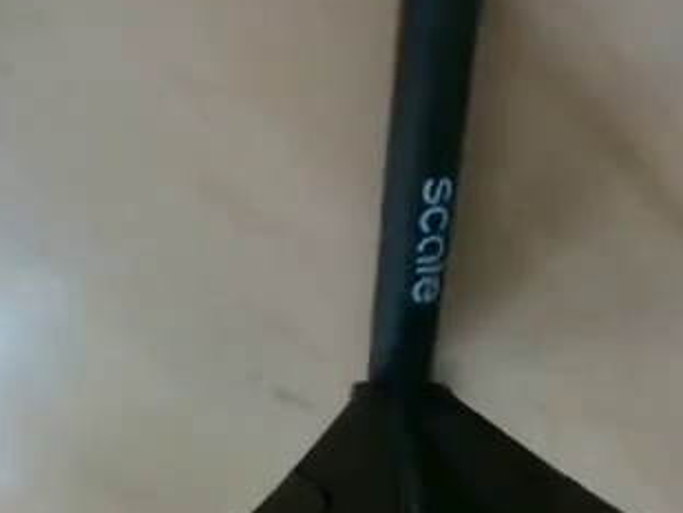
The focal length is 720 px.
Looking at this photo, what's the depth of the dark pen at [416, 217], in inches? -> 3.8 in
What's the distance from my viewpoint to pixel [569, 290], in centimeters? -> 10.7 cm
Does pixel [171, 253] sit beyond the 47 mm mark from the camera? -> yes
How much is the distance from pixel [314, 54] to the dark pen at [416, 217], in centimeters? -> 2.6 cm
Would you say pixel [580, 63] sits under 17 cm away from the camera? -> yes
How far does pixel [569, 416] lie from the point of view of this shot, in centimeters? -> 11.7 cm
